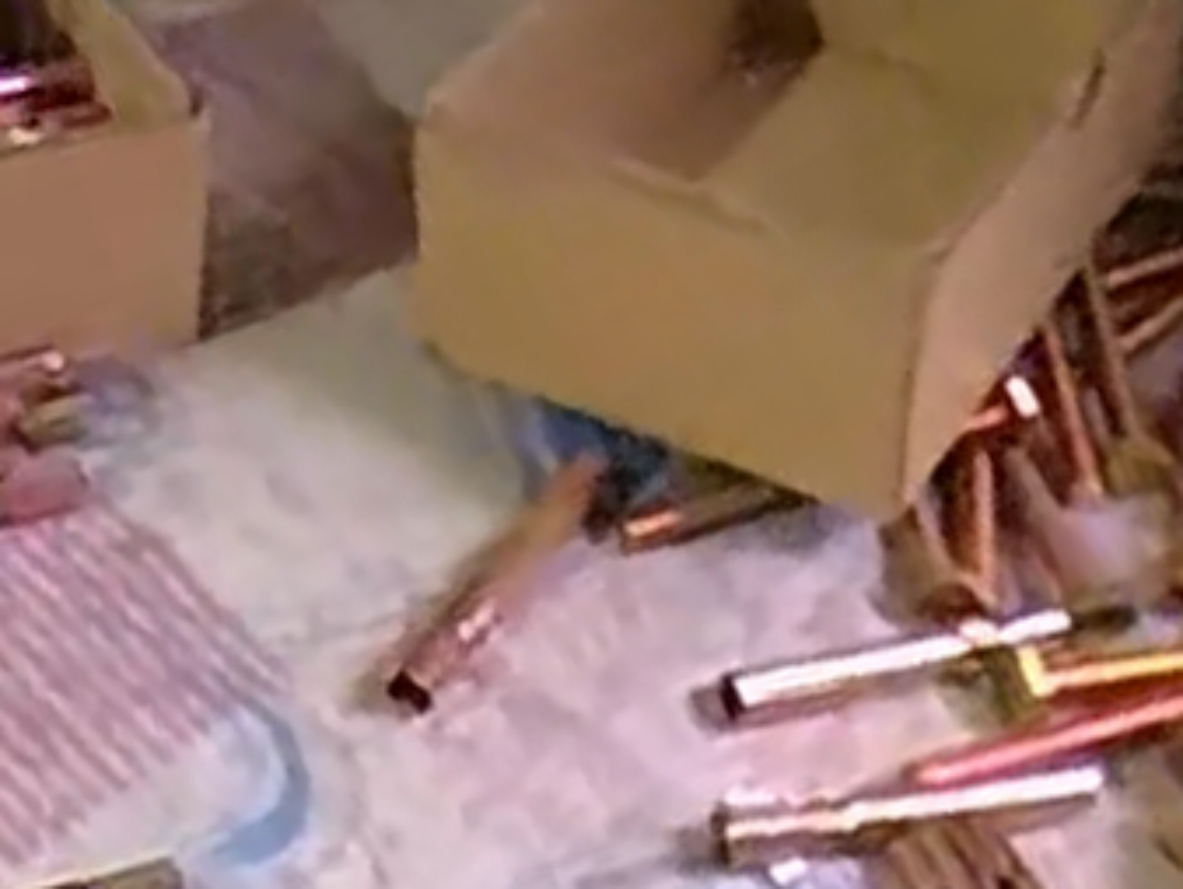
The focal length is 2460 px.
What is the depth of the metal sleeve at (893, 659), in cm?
54.3
